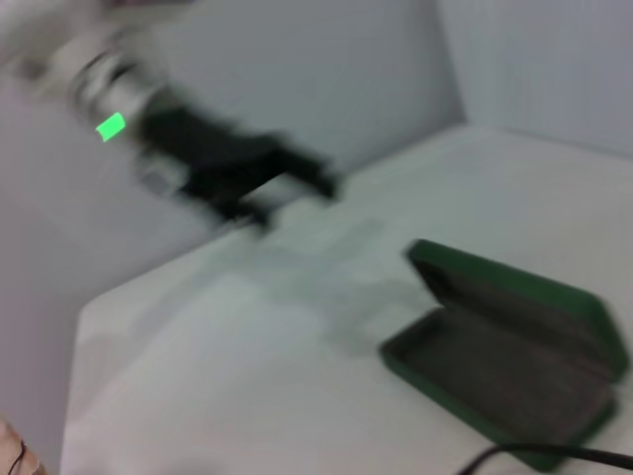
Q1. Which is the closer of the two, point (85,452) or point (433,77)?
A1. point (85,452)

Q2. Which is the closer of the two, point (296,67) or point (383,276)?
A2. point (383,276)

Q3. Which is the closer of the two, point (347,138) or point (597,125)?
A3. point (597,125)

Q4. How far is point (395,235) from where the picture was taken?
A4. ~62.7 cm

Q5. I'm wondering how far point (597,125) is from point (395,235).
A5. ~23.0 cm

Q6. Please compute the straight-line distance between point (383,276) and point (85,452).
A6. ~29.6 cm

